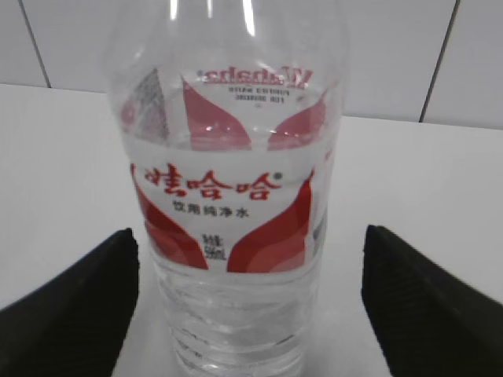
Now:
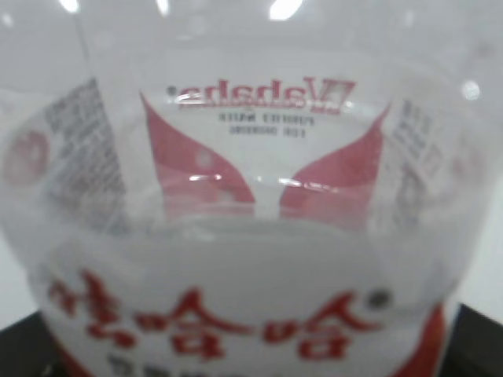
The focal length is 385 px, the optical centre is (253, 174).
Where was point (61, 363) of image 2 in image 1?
on the gripper
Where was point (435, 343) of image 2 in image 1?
on the gripper
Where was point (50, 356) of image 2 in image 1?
on the gripper
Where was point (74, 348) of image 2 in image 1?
on the gripper
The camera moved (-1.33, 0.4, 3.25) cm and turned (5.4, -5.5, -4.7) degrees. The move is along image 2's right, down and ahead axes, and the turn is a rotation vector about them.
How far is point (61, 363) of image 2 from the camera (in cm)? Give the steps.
In image 1: it moves with the camera, so can't triangulate
Depth ≈ 5.8 cm
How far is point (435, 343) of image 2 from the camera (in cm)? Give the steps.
In image 1: it moves with the camera, so can't triangulate
Depth ≈ 6.6 cm
